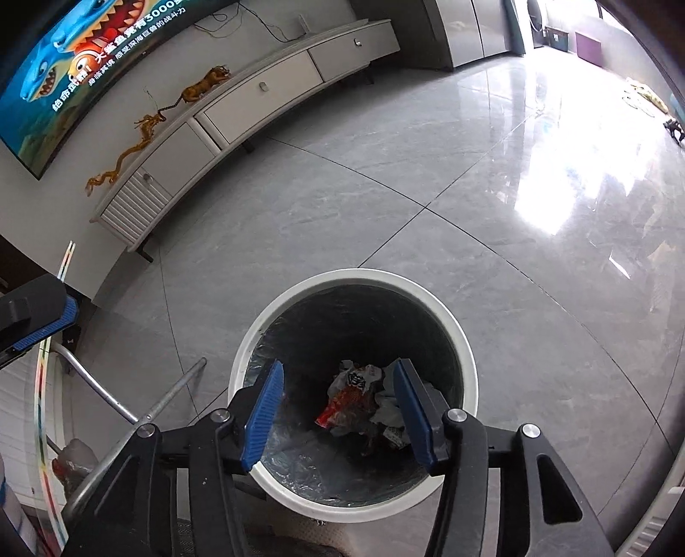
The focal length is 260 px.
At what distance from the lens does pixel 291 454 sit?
0.257 m

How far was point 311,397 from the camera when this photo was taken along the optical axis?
0.359 metres

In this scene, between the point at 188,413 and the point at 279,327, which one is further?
the point at 188,413

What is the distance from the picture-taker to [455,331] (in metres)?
0.209

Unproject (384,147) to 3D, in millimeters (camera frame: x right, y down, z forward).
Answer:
(155, -503, 770)

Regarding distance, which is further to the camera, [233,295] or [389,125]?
[389,125]

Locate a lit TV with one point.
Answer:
[86, 55]

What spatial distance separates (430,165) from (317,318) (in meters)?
0.614

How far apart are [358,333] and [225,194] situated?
97.5 cm

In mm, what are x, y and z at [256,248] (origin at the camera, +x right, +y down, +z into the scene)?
(-245, -151, 758)

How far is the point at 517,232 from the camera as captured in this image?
0.487m

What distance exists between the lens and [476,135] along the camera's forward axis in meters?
0.664

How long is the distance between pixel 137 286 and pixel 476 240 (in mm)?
1377

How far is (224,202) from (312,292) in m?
0.911

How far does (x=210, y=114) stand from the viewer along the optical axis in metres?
0.809

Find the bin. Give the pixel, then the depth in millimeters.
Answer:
(358, 273), 272 millimeters

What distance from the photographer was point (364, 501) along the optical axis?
181 millimetres

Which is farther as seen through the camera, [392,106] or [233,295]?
[392,106]

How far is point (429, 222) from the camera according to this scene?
0.582 meters
